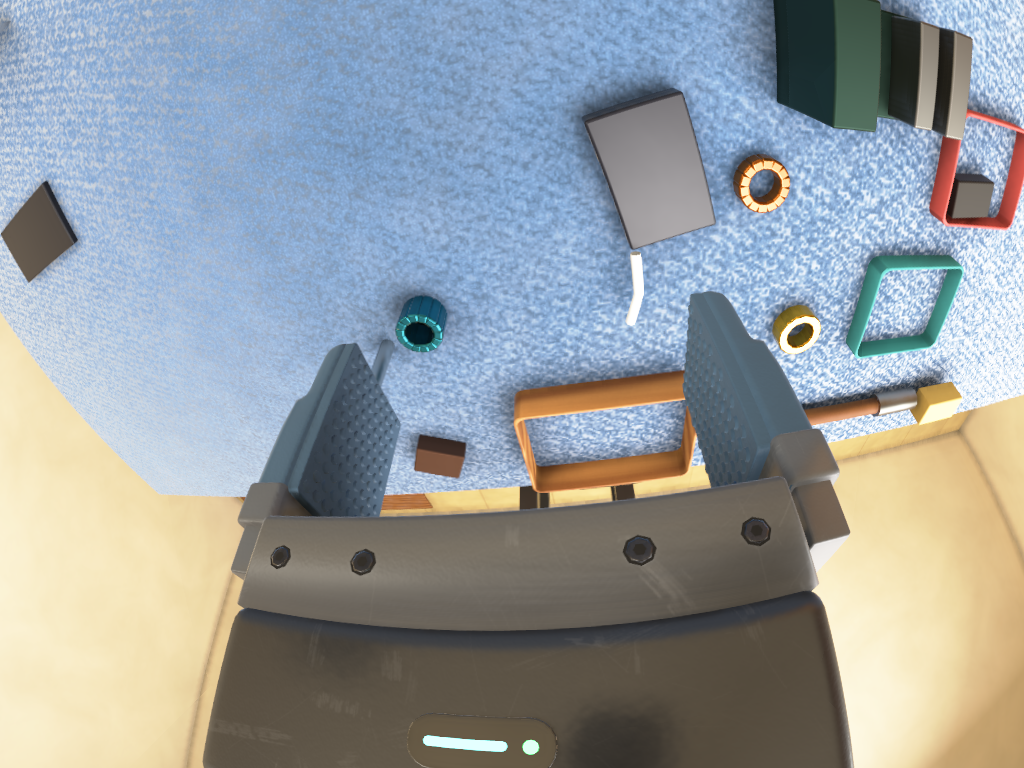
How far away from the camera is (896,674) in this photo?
0.973 meters

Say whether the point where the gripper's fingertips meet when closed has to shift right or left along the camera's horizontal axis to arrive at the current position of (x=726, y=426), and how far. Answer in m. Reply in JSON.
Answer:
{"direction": "right", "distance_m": 0.043}

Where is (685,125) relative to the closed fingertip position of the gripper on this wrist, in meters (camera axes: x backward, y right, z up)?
(-0.078, 0.093, 0.141)

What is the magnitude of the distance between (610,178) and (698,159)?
0.180 ft

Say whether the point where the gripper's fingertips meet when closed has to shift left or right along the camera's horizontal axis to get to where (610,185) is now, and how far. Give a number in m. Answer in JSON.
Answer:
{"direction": "right", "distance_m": 0.053}

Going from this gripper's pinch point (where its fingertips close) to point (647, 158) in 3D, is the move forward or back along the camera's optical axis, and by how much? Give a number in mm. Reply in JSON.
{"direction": "forward", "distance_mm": 95}

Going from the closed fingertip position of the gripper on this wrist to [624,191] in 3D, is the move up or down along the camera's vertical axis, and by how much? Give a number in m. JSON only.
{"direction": "up", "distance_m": 0.109}

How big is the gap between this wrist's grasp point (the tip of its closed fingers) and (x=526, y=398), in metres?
0.248

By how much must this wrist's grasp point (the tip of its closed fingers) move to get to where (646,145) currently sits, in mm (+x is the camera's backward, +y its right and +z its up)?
(-89, 72, 130)

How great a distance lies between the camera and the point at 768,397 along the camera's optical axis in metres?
0.080

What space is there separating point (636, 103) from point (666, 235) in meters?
0.087

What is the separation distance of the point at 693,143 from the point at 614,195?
5.8 centimetres

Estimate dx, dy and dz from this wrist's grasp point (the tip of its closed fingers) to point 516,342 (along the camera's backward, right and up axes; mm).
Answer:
(-219, -1, 27)

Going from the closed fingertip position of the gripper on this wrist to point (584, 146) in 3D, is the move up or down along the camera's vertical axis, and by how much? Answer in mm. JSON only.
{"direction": "up", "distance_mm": 137}

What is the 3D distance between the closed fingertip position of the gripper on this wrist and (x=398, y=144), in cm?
19.3

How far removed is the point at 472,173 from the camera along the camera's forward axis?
255mm

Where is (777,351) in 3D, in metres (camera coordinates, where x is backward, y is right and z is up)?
(-0.345, 0.234, 0.029)

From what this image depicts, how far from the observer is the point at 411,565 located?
0.210ft

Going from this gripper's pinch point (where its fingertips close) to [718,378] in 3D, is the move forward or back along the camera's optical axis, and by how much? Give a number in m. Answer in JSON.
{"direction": "back", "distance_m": 0.038}

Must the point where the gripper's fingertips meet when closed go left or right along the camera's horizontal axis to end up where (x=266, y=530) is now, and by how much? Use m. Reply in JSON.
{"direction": "left", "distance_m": 0.051}
